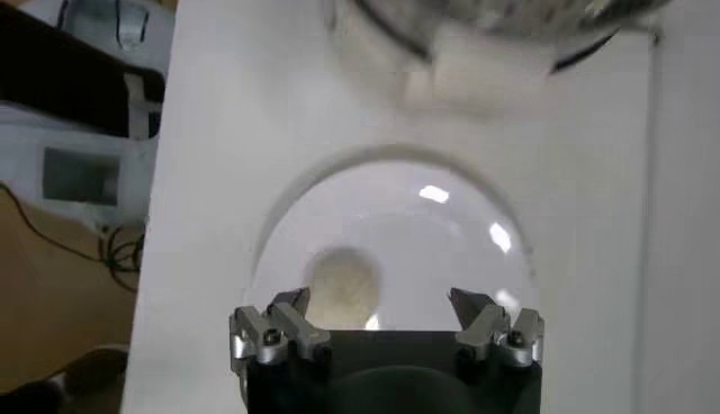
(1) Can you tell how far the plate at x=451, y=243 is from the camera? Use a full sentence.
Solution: Seen from the camera, the plate at x=451, y=243 lies at a depth of 40.9 cm.
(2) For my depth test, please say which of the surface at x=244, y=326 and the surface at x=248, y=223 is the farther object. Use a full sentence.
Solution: Of the two, the surface at x=244, y=326 and the surface at x=248, y=223, the farther is the surface at x=248, y=223.
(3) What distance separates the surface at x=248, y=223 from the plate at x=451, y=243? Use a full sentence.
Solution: Going straight from the surface at x=248, y=223 to the plate at x=451, y=243 covers 22.5 cm.
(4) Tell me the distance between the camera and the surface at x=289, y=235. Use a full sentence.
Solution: The range from the camera to the surface at x=289, y=235 is 39.1 cm.
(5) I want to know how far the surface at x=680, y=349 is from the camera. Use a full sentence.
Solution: The surface at x=680, y=349 has a depth from the camera of 42.3 cm.
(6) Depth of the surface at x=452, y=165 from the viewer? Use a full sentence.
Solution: The camera sees the surface at x=452, y=165 at a depth of 42.2 cm.
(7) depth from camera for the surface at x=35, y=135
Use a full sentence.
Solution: From the look of it, the surface at x=35, y=135 is 84.8 cm from the camera.
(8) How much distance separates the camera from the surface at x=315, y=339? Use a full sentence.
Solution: Looking through the camera, the surface at x=315, y=339 is about 15.0 cm away.
